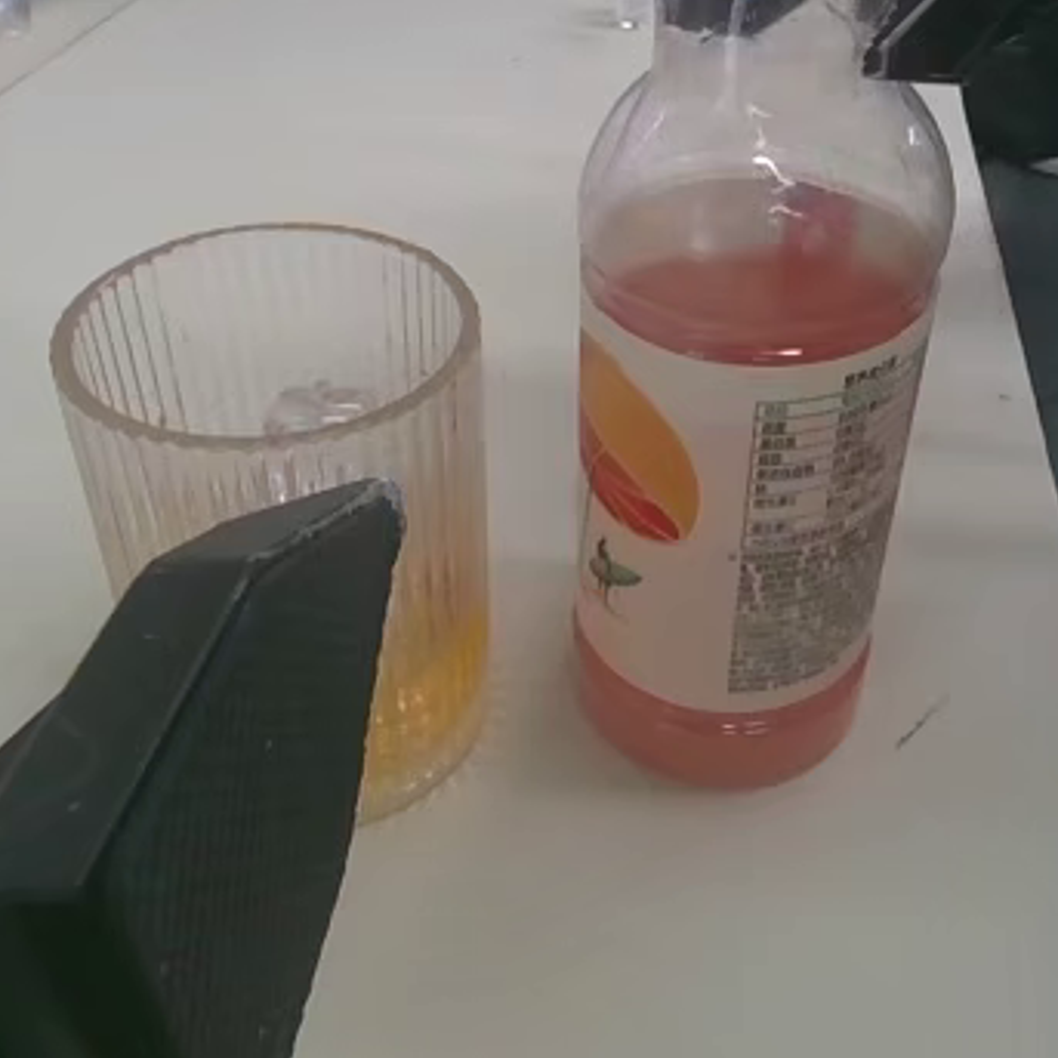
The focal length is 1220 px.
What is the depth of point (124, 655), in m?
0.07
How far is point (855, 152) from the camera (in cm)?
18.7
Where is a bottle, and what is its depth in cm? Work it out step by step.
Location: (769, 198)
Edges: (580, 208), (950, 223)
Size in the image = √((950 - 580)² + (223 - 208)²) = 370 px
Physical size ≈ 5.9 cm
Depth = focal length × physical size / size in the image = 1220 × 5.9 / 370 = 19.5 cm
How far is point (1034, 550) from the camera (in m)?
0.30
